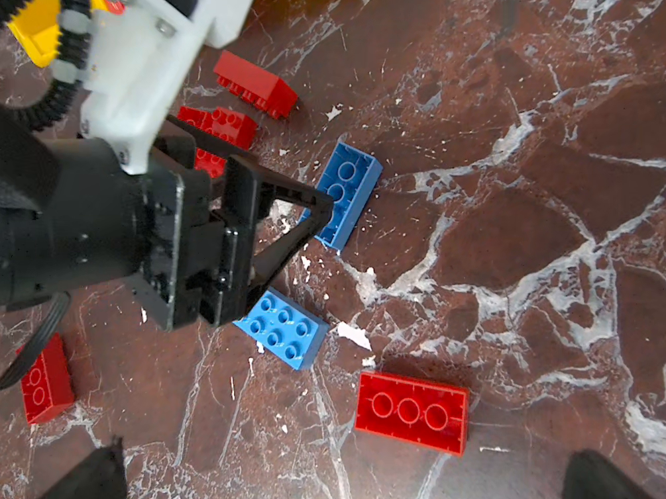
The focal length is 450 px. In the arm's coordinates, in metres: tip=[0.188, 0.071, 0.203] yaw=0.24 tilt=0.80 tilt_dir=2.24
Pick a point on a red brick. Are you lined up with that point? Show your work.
Red brick: at (411, 410)
Where the gripper would land if lowered vertically: (466, 385)
Error right in the picture ≈ -0.031 m
Error up in the picture ≈ -0.014 m
Picture right, in the arm's axes = (cos(yaw), sin(yaw)) = (cos(0.24), sin(0.24)) = (0.971, 0.238)
Picture up, in the arm's axes = (-sin(yaw), cos(yaw)) = (-0.238, 0.971)
Move = error right × picture right + error up × picture up = -0.031 × (0.971, 0.238) + (-0.014) × (-0.238, 0.971) = (-0.027, -0.021) m
Goal = tip + move = (0.188, 0.071) + (-0.027, -0.021) = (0.161, 0.050) m
Length of the move = √((-0.027)² + (-0.021)²) = 0.034 m
Lined up (within 0.02 m)? 0.034 ≥ 0.02, so no
